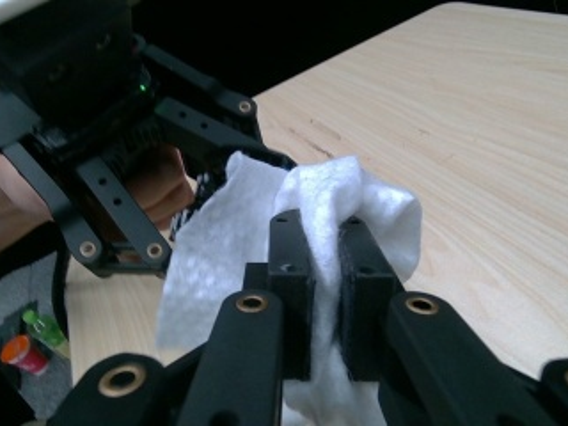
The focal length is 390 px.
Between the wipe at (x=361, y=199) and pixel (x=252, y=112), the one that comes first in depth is the wipe at (x=361, y=199).
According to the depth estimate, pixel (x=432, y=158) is 33cm from the camera.
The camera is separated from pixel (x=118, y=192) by 14cm.
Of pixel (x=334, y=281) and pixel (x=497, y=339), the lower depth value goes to pixel (x=334, y=281).
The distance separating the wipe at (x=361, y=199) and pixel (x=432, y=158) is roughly 25cm.
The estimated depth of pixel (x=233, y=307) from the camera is 7cm.
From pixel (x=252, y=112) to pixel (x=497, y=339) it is 17cm.
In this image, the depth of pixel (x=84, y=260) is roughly 13cm.
